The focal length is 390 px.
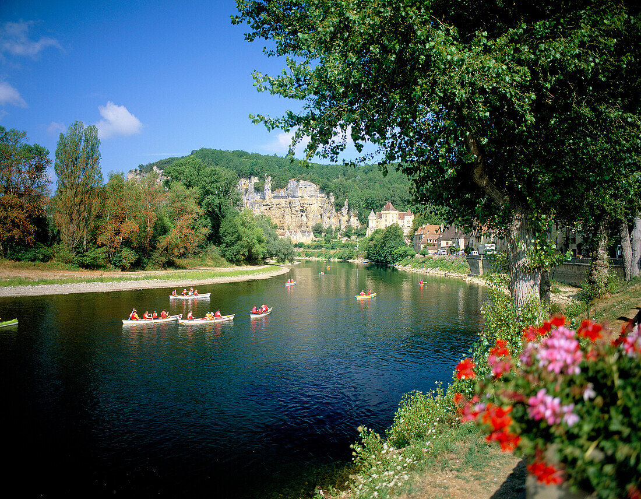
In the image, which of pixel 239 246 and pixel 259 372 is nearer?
pixel 259 372

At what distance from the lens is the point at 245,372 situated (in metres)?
19.3

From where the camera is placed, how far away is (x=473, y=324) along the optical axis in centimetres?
3031

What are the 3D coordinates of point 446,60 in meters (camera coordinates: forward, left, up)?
(7.62, -2.48, 3.70)

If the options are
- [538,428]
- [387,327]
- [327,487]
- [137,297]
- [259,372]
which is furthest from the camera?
[137,297]

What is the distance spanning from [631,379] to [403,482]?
5.22 metres

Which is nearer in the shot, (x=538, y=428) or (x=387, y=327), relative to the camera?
(x=538, y=428)

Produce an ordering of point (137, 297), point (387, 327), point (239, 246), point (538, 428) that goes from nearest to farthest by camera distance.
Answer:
point (538, 428) < point (387, 327) < point (137, 297) < point (239, 246)

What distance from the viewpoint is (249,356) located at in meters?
22.0

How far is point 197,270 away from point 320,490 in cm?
5836

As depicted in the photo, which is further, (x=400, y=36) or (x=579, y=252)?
(x=579, y=252)

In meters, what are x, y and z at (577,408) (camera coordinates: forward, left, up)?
(2.78, -1.83, -1.14)

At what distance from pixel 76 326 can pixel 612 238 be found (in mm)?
35910

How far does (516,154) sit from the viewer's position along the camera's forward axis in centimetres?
909

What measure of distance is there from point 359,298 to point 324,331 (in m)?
15.5

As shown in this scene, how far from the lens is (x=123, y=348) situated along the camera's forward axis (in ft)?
74.7

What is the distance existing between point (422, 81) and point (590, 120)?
369 cm

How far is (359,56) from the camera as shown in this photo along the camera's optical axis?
880 cm

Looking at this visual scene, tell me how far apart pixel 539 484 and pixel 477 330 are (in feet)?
87.4

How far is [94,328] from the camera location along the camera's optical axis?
26.7 m

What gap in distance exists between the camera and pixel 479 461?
6594mm

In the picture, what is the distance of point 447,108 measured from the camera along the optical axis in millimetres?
9039

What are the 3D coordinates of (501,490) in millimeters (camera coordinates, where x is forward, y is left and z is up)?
(5570, -2595, -3456)
